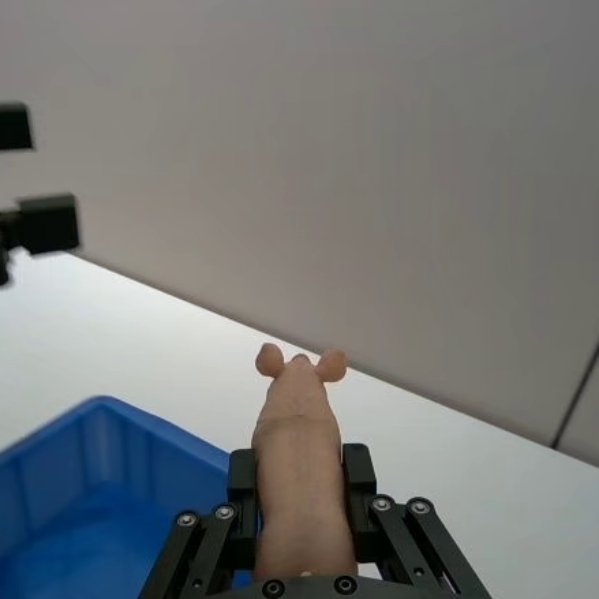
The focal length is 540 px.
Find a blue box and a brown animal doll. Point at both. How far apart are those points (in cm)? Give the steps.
Blue box: pixel (57, 526), depth ≈ 34.7 cm
Brown animal doll: pixel (306, 539), depth ≈ 13.4 cm
Offset across the image ≈ 17.0 cm
Depth offset = 34.7 − 13.4 = 21.3 cm
Straight-line distance = √(offset across the image² + depth offset²) = √(17.0² + 21.3²) = 27.3 cm
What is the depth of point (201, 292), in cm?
64.3
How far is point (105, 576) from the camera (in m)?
0.322
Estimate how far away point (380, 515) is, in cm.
13.8
